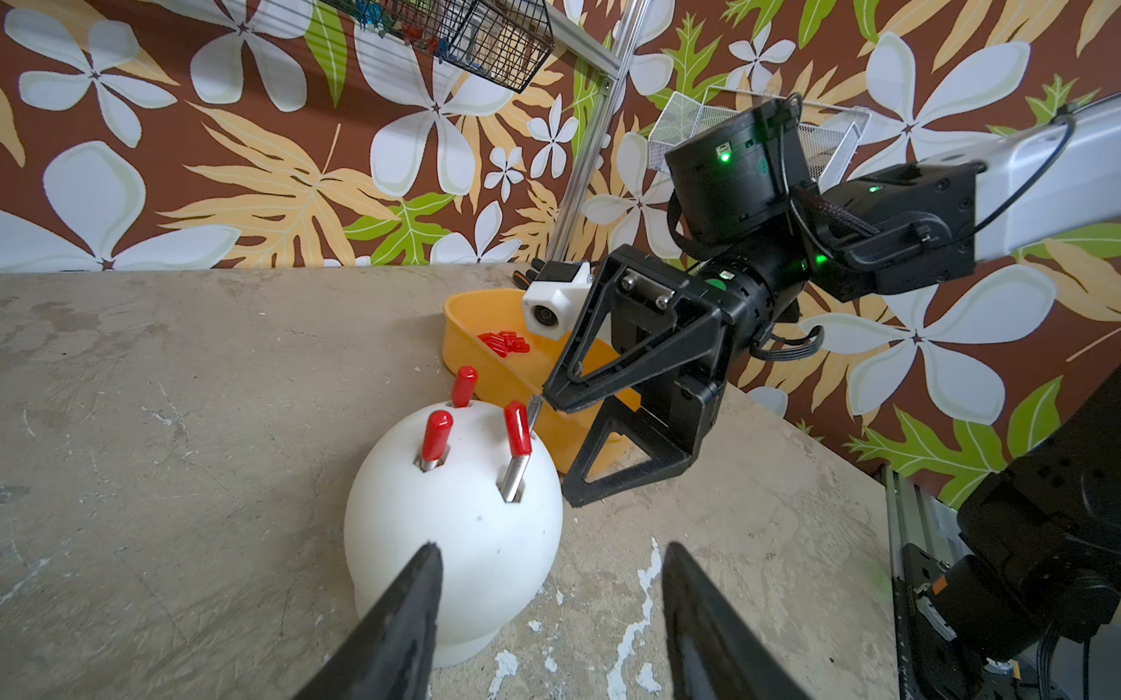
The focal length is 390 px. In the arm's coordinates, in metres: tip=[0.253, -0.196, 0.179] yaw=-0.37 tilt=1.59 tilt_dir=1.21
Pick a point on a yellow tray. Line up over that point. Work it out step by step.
Yellow tray: at (451, 315)
Spot straight below the gripper: below the picture
Error right in the picture ~ -0.083 m
Error up in the picture ~ 0.309 m
Picture right, in the arm's axes = (cos(yaw), sin(yaw)) = (cos(-0.37), sin(-0.37)) = (0.932, -0.362)
Picture up, in the arm's axes = (-sin(yaw), cos(yaw)) = (0.362, 0.932)
Move = error right * picture right + error up * picture up = -0.083 * (0.932, -0.362) + 0.309 * (0.362, 0.932) = (0.035, 0.318) m
Target = tip + move = (0.253, -0.196) + (0.035, 0.318) = (0.288, 0.122) m
Length of the move = sqrt(0.035**2 + 0.318**2) = 0.320 m
Lined up already (within 0.02 m)? 0.320 >= 0.02, so no
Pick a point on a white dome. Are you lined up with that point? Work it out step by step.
White dome: at (455, 545)
Spot straight below the gripper: below the picture
Error right in the picture ~ -0.023 m
Error up in the picture ~ 0.056 m
Picture right, in the arm's axes = (cos(yaw), sin(yaw)) = (cos(-0.37), sin(-0.37)) = (0.932, -0.362)
Picture up, in the arm's axes = (-sin(yaw), cos(yaw)) = (0.362, 0.932)
Move = error right * picture right + error up * picture up = -0.023 * (0.932, -0.362) + 0.056 * (0.362, 0.932) = (-0.001, 0.061) m
Target = tip + move = (0.253, -0.196) + (-0.001, 0.061) = (0.252, -0.135) m
Length of the move = sqrt((-0.001)**2 + 0.061**2) = 0.061 m
Lined up (within 0.02 m)? 0.061 >= 0.02, so no
